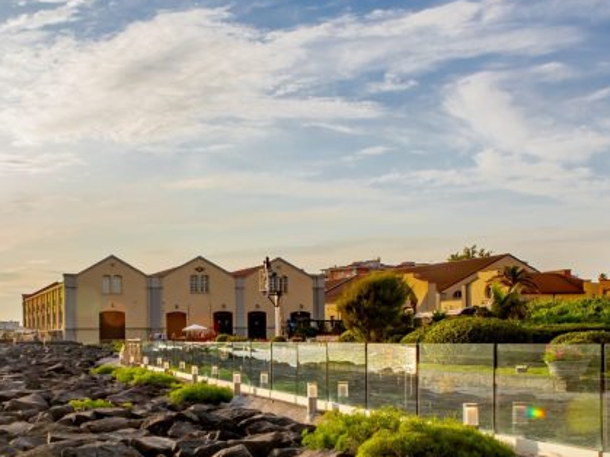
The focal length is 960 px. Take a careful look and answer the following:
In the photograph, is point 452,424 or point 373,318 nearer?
point 452,424

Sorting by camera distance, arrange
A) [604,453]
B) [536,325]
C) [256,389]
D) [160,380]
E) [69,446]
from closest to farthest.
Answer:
1. [604,453]
2. [69,446]
3. [256,389]
4. [160,380]
5. [536,325]

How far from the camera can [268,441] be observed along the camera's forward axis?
15.1 metres

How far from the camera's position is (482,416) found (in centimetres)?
1430

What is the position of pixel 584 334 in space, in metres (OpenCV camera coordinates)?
(9.20, 3.47, 32.01)

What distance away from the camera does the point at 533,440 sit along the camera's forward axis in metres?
13.4

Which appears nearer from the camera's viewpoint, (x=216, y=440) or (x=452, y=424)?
(x=452, y=424)

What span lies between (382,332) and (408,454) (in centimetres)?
3306

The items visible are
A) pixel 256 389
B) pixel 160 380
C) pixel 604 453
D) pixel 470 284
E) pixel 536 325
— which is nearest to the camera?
pixel 604 453

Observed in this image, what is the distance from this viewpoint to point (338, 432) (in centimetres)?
1429

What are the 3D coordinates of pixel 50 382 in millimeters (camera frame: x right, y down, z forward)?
(-9527, 5746, 35776)

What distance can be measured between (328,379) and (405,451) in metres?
8.04

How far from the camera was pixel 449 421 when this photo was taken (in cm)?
1380

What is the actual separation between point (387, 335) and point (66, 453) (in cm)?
3204

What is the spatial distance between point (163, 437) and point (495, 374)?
6.09 meters

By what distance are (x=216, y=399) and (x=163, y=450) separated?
9205mm

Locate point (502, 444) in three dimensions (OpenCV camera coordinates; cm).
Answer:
(253, 276, 1241)

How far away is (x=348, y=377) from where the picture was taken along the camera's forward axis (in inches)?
748

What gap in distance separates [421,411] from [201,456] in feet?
12.1

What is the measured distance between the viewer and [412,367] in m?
16.3

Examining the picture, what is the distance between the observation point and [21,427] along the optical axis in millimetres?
18711

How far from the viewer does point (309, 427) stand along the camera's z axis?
16.7 meters

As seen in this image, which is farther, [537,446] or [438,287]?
[438,287]
